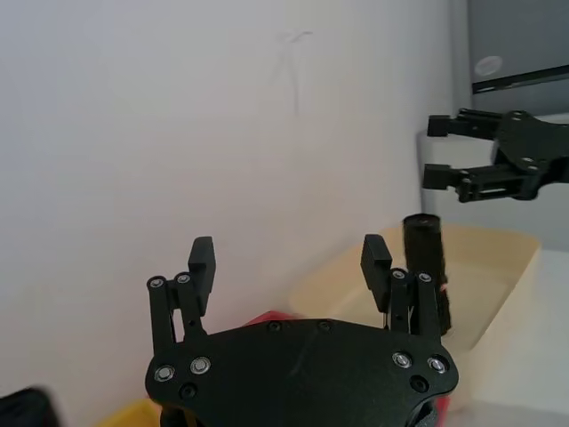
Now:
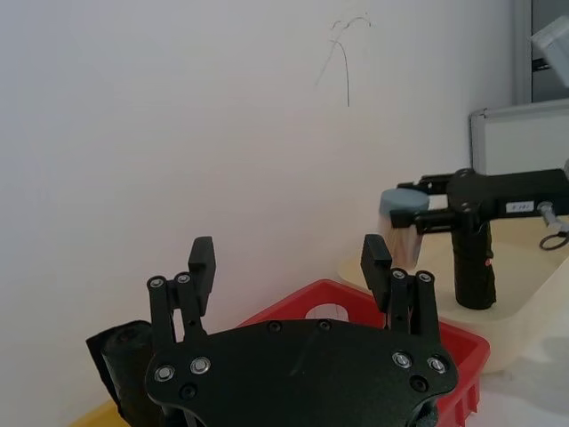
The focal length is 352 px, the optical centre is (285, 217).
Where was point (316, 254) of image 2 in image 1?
[265, 281]
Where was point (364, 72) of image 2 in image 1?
[313, 88]
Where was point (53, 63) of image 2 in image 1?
out of view
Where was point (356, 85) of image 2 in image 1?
[304, 102]
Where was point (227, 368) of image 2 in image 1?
on the gripper
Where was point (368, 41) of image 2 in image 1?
[317, 57]
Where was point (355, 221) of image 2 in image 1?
[306, 243]
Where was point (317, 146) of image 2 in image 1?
[264, 164]
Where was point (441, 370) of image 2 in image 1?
on the gripper
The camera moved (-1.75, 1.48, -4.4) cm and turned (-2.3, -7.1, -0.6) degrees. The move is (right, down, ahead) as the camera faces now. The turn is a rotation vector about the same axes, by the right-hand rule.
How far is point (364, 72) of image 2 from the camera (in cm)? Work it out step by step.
In image 1: (313, 88)
Lens distortion: small
With the camera's turn undone = (313, 88) rotated by (2.3, 7.1, 0.6) degrees = (360, 70)
Disparity in x = 360 - 364 = -4 px, too small to triangulate
Depth ≈ 63.9 cm
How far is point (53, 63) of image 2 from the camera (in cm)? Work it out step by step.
In image 1: out of view, so can't triangulate
Depth ≈ 35.7 cm
